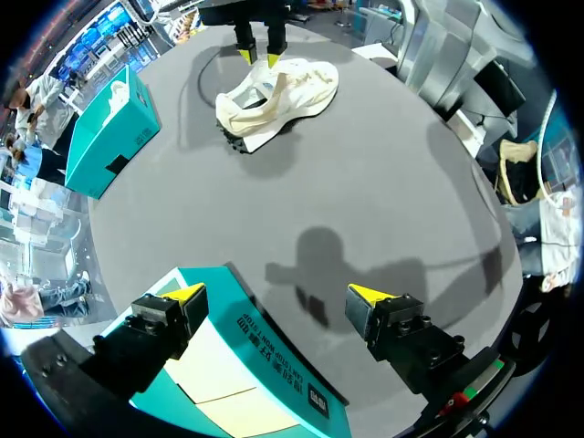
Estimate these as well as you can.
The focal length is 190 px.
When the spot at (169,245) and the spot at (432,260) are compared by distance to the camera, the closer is the spot at (432,260).
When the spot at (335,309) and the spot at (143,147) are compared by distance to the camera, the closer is the spot at (335,309).
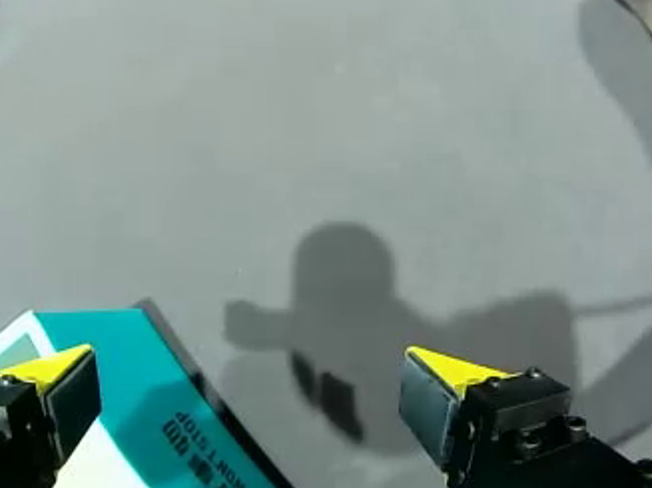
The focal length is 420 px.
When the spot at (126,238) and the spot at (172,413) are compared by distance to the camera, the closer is the spot at (172,413).
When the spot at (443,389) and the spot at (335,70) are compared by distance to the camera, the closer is the spot at (443,389).
